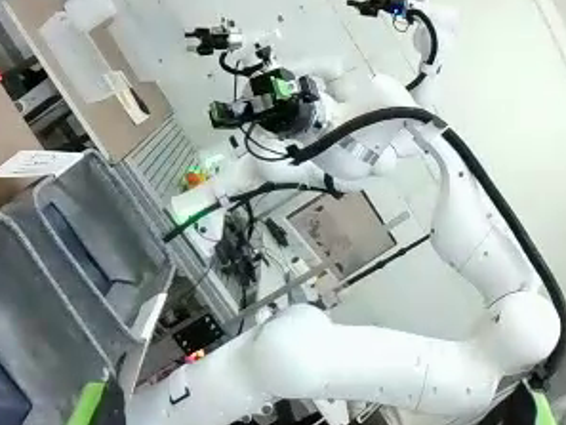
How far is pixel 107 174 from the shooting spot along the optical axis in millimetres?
986

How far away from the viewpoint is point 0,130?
997 mm

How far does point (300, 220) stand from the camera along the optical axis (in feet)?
9.111

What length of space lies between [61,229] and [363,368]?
45.7 centimetres

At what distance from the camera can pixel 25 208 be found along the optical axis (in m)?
0.709

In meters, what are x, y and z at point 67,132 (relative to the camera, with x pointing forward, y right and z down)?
(1.947, -0.631, -0.241)

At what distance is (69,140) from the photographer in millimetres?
1952

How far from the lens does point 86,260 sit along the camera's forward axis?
0.939 m

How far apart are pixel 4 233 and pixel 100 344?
0.171m

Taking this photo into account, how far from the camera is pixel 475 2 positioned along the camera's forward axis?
9.398 feet

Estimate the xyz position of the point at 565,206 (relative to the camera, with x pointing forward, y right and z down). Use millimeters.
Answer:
(3132, 1360, -42)

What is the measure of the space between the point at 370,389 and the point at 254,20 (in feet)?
7.384

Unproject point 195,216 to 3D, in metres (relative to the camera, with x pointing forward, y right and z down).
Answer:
(2.179, -0.279, 0.010)

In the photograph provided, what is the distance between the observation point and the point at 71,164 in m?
0.908

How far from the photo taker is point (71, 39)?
2.087 m

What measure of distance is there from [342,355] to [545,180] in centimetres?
246.6
